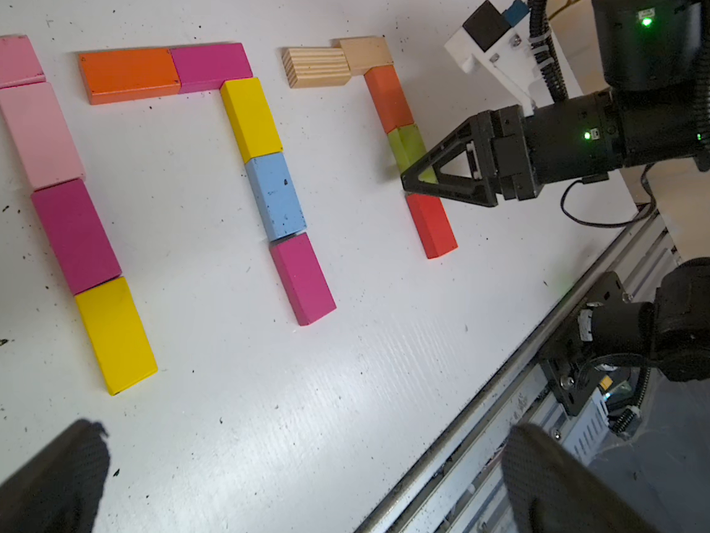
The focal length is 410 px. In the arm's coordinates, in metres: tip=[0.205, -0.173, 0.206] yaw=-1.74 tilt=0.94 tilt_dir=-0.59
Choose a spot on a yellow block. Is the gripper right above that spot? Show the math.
Yellow block: pixel (114, 326)
Going straight down, the gripper lands at: (154, 401)
Offset right in the image ≈ -0.030 m
Offset up in the image ≈ 0.039 m
Image right, in the arm's axes = (cos(yaw), sin(yaw)) = (cos(-1.74), sin(-1.74)) = (-0.168, -0.986)
Image up, in the arm's axes = (-sin(yaw), cos(yaw)) = (0.986, -0.168)
Move = offset right * image right + offset up * image up = -0.030 * (-0.168, -0.986) + 0.039 * (0.986, -0.168) = (0.043, 0.023) m
Target = tip + move = (0.205, -0.173) + (0.043, 0.023) = (0.248, -0.150) m
Length of the move = sqrt(0.043^2 + 0.023^2) = 0.049 m
Lined up (within 0.02 m)? 0.049 >= 0.02, so no
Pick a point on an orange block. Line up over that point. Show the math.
Orange block: pixel (122, 73)
Going straight down, the gripper lands at: (154, 401)
Offset right in the image ≈ -0.048 m
Offset up in the image ≈ 0.193 m
Image right, in the arm's axes = (cos(yaw), sin(yaw)) = (cos(-1.74), sin(-1.74)) = (-0.168, -0.986)
Image up, in the arm's axes = (-sin(yaw), cos(yaw)) = (0.986, -0.168)
Move = offset right * image right + offset up * image up = -0.048 * (-0.168, -0.986) + 0.193 * (0.986, -0.168) = (0.198, 0.015) m
Target = tip + move = (0.205, -0.173) + (0.198, 0.015) = (0.403, -0.158) m
Length of the move = sqrt(0.198^2 + 0.015^2) = 0.199 m
Lined up to begin with (within 0.02 m)? 0.199 >= 0.02, so no
